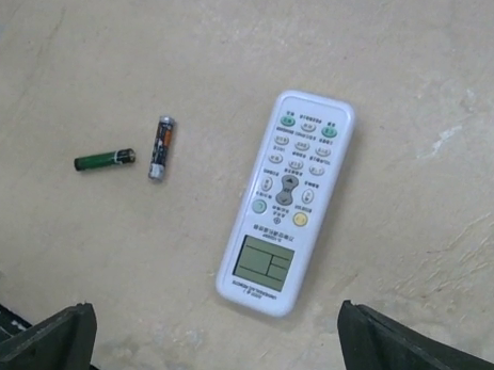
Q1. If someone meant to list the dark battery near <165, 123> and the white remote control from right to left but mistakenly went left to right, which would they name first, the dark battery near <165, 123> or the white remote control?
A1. the dark battery

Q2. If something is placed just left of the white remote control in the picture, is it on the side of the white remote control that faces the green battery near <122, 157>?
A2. yes

